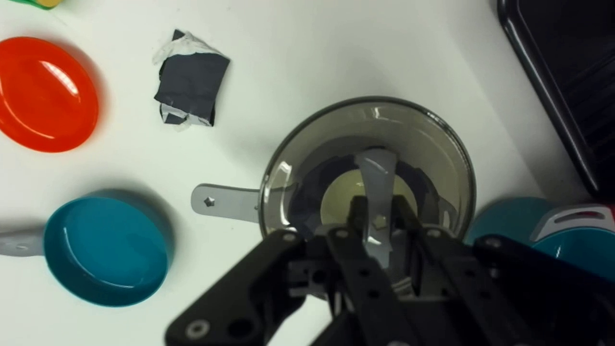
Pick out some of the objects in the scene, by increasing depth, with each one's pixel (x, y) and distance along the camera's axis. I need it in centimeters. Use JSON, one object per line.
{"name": "transparent glass bowl", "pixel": [310, 181], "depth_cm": 18.7}
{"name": "red plastic bowl", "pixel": [49, 103], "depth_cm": 30.0}
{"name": "black dish rack", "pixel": [566, 48], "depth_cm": 30.2}
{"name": "blue measuring cup", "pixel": [112, 248], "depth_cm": 34.9}

